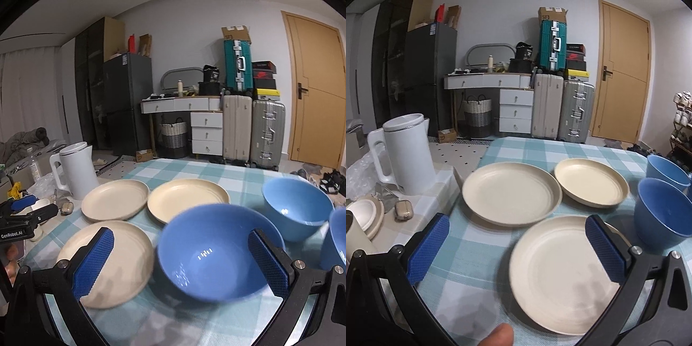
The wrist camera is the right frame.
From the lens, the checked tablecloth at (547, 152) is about 53.6cm away.
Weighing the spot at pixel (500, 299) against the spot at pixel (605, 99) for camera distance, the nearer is the spot at pixel (500, 299).
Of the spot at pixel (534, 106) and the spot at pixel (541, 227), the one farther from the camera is the spot at pixel (534, 106).
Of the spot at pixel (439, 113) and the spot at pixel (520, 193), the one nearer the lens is the spot at pixel (520, 193).
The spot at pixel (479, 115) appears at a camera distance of 192.6cm.
